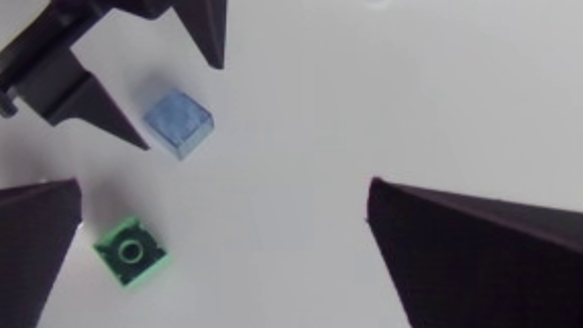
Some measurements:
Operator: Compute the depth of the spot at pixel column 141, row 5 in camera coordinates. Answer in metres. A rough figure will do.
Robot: 0.15 m.
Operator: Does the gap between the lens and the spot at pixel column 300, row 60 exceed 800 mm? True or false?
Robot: False.
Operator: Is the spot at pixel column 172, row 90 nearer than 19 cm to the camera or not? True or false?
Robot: False.
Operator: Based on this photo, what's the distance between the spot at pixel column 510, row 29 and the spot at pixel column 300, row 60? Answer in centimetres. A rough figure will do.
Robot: 19 cm.
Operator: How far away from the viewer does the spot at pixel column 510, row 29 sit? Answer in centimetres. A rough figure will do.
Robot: 35 cm.
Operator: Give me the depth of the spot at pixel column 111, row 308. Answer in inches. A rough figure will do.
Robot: 10 in.
